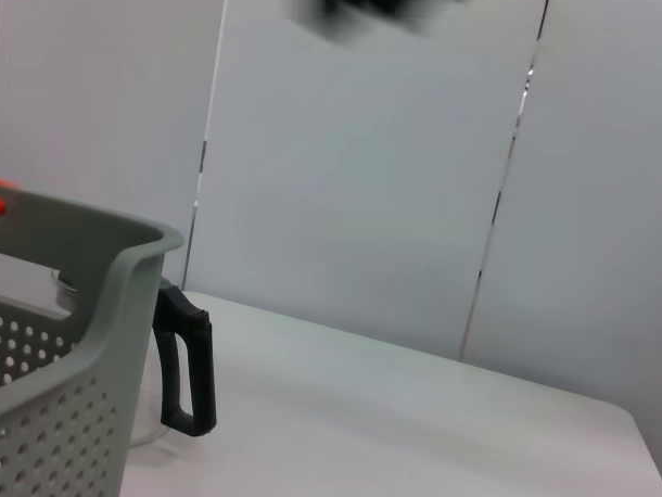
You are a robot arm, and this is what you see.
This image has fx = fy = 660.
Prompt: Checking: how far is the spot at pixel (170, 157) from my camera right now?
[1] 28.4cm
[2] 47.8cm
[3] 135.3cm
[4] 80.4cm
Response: 4

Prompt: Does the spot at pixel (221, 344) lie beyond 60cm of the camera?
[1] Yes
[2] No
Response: 1

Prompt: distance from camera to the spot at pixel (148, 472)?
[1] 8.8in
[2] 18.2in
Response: 2

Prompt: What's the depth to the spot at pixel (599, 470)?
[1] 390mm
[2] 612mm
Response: 2

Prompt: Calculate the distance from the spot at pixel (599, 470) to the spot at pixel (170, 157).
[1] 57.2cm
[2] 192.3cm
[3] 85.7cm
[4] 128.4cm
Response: 1

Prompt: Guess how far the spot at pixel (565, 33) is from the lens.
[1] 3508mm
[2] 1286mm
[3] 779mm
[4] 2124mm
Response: 3

